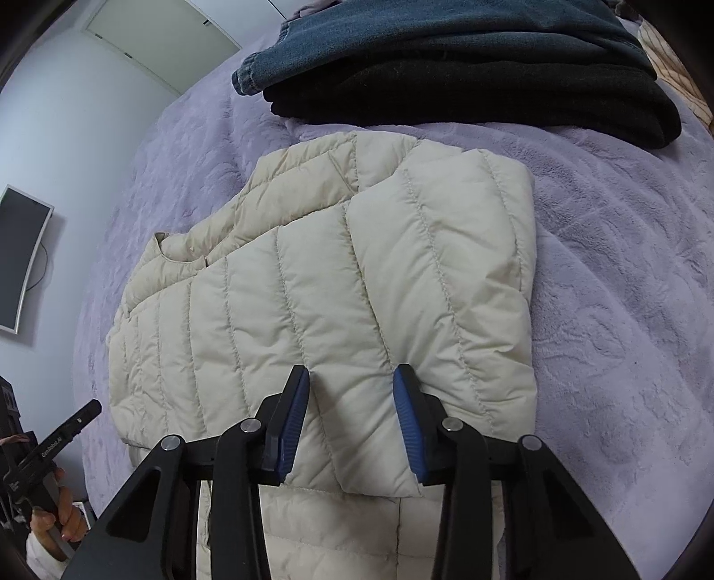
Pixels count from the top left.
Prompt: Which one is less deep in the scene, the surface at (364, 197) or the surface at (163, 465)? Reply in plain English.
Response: Out of the surface at (364, 197) and the surface at (163, 465), closest to the camera is the surface at (163, 465).

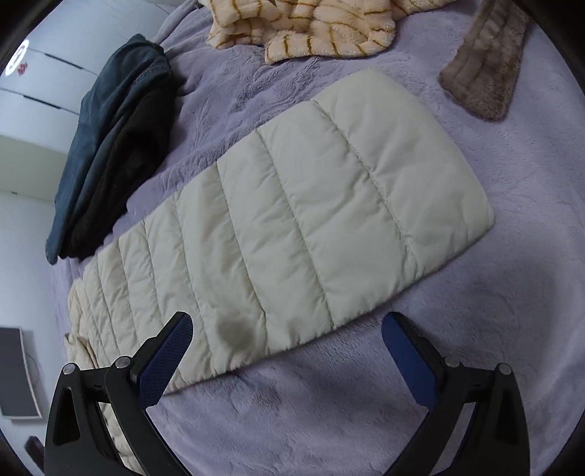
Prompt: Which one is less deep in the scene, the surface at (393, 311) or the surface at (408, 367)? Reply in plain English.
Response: Out of the surface at (393, 311) and the surface at (408, 367), closest to the camera is the surface at (408, 367).

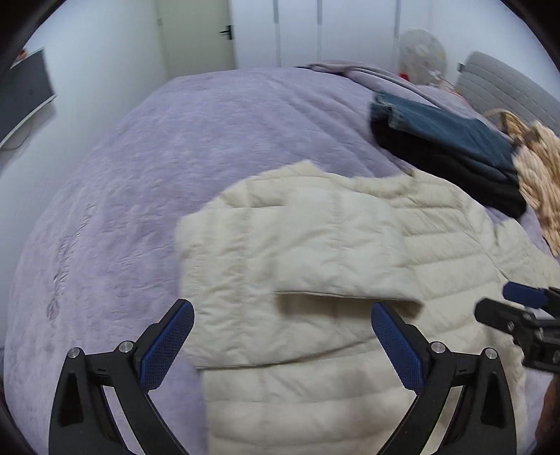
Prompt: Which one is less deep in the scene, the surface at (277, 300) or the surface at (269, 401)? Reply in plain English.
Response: Out of the surface at (277, 300) and the surface at (269, 401), closest to the camera is the surface at (269, 401).

